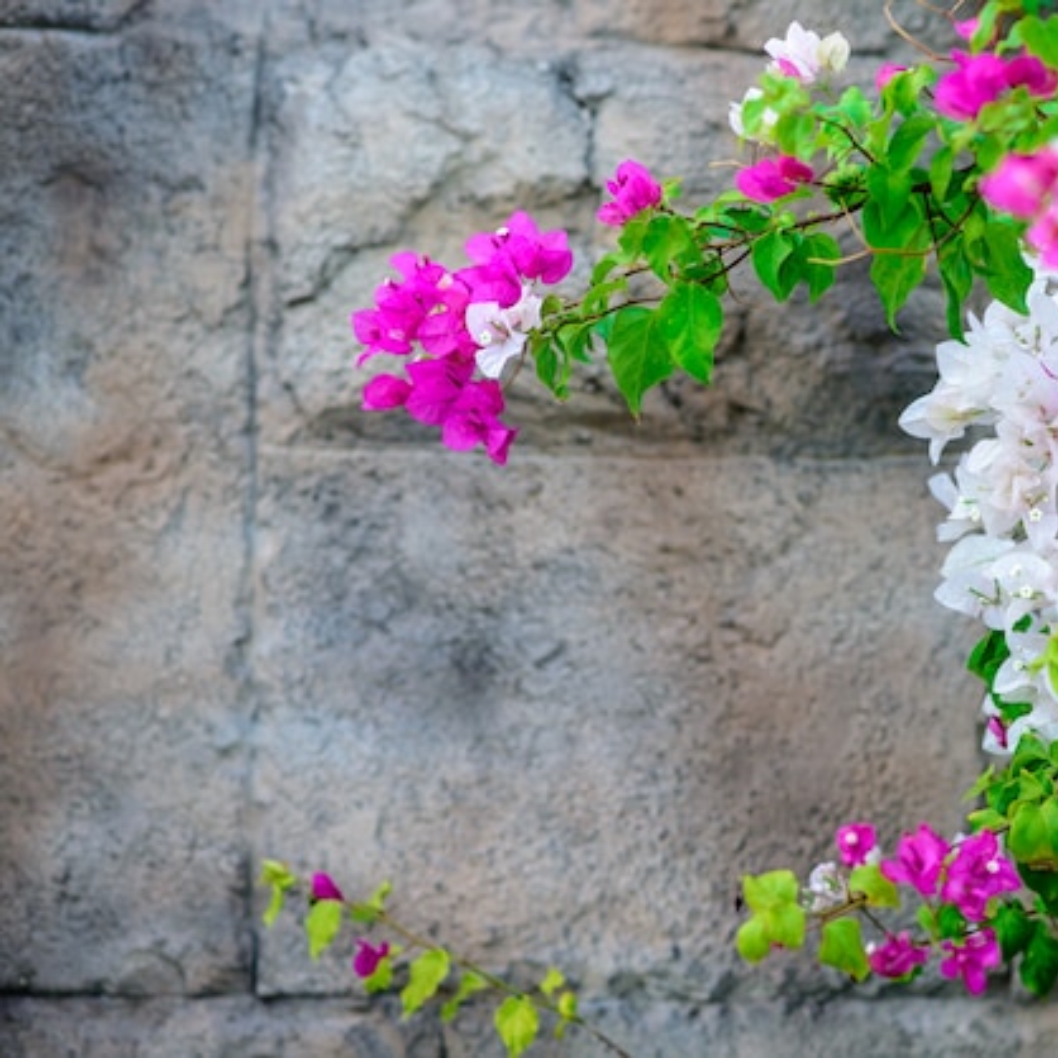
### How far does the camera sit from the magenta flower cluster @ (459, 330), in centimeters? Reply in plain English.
In camera coordinates, the magenta flower cluster @ (459, 330) has a depth of 150.2 centimeters.

